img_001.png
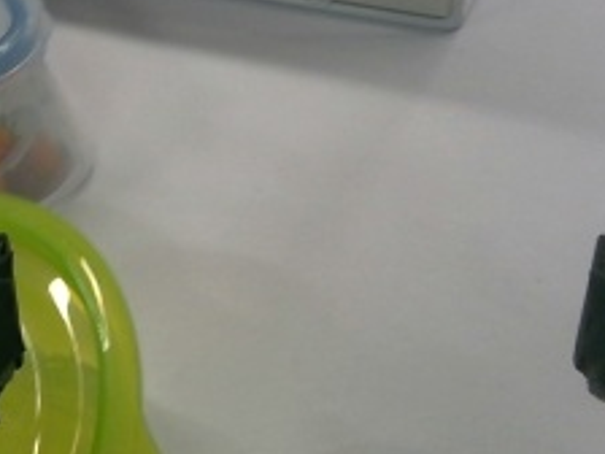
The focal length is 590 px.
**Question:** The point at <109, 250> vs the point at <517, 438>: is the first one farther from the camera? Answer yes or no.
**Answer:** Yes.

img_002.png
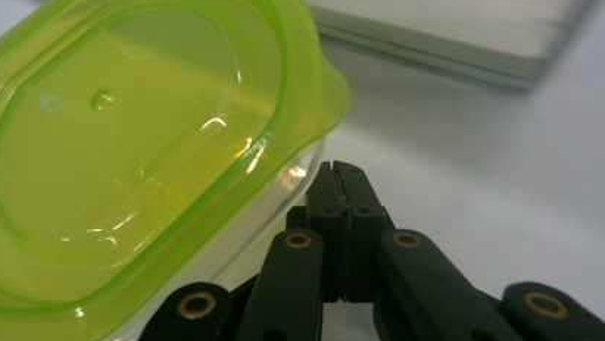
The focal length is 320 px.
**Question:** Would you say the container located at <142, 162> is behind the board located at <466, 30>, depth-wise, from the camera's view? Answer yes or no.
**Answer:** Yes.

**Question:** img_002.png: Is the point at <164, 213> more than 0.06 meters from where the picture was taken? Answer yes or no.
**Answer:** Yes.

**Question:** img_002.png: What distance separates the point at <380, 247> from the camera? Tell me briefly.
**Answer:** About 0.069 meters.

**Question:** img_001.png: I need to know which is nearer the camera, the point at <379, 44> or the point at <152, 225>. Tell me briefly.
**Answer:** The point at <152, 225> is in front.

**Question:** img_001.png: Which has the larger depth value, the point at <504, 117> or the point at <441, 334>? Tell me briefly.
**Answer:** Probably the point at <504, 117>.

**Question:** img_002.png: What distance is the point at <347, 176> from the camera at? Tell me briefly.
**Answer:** Somewhere near 0.094 meters.

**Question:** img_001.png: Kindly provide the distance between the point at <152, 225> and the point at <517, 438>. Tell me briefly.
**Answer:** Roughly 0.130 meters in a straight line.

